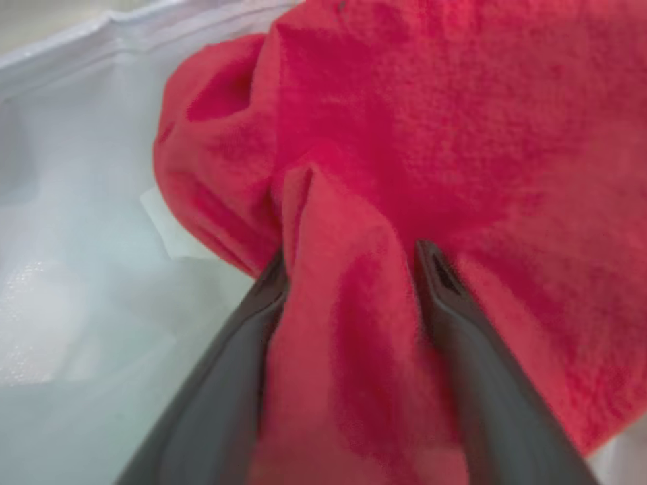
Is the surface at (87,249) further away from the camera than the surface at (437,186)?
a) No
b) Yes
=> b
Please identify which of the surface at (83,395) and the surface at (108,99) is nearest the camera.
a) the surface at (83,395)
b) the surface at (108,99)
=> b
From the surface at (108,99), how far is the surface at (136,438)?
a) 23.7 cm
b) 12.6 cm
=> b
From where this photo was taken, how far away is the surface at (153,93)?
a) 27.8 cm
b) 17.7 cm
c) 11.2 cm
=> c
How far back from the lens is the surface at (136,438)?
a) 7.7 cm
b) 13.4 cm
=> b
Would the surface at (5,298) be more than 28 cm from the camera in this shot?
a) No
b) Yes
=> a
